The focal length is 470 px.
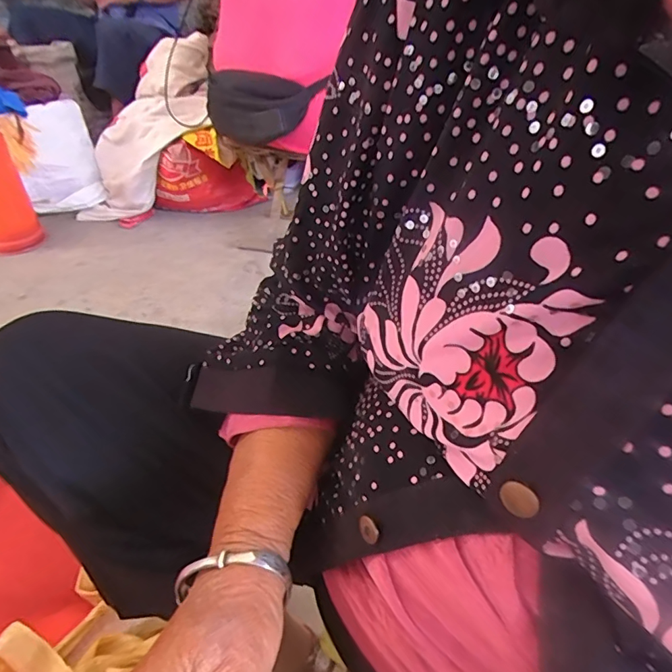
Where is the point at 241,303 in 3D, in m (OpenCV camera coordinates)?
(-0.231, -0.078, 1.137)

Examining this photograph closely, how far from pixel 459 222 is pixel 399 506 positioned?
128 millimetres

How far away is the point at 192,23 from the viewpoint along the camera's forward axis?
200.0cm

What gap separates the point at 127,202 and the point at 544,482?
1.505 metres

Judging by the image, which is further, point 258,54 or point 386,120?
point 258,54

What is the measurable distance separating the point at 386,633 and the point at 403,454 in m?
0.088

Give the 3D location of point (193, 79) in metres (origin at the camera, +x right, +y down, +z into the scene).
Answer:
(-0.428, -0.770, 1.398)

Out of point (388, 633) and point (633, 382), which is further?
point (388, 633)

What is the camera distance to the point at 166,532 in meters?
0.335

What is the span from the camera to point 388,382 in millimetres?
227

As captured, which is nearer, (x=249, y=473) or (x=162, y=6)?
(x=249, y=473)

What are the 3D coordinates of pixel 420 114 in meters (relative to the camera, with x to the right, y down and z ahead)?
(0.035, -0.092, 0.193)

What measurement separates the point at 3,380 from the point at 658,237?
0.353 metres

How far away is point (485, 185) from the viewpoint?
0.170 metres

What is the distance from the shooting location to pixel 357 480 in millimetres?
242

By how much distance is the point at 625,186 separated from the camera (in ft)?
0.440

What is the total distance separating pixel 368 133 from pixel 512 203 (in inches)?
3.25

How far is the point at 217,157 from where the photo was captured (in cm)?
134.3

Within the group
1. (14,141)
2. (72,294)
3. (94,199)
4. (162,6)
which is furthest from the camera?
(162,6)

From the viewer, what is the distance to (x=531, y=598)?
178mm

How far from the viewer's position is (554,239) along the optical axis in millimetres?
151

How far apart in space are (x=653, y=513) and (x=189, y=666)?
6.79 inches

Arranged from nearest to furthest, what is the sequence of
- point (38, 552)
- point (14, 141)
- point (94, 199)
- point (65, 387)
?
point (65, 387)
point (38, 552)
point (14, 141)
point (94, 199)
